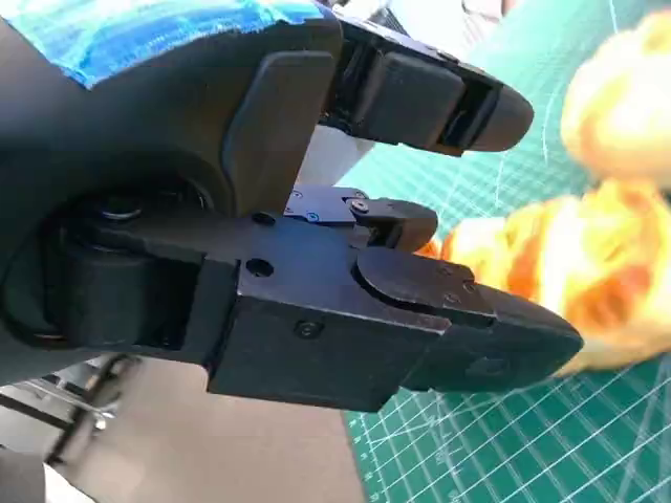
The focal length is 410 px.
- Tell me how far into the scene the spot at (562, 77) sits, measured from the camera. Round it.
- about 27cm
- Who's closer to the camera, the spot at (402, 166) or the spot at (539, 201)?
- the spot at (539, 201)
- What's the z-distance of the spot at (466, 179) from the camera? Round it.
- about 27cm
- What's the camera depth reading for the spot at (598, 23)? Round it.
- about 28cm
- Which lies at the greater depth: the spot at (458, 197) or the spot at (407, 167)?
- the spot at (407, 167)
